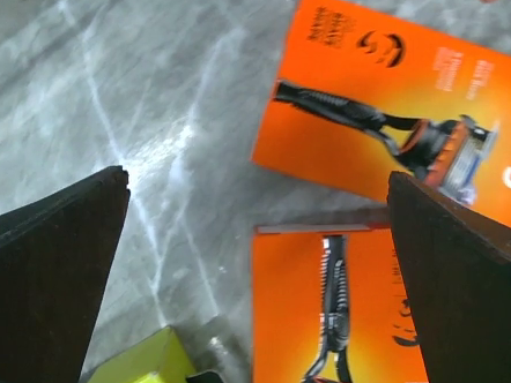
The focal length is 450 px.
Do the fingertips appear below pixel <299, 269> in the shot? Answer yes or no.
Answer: No.
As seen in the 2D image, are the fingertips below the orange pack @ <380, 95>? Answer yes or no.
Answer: Yes.
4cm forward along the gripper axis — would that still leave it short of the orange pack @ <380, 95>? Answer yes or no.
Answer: yes
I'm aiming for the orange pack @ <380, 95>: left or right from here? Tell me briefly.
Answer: That's right.
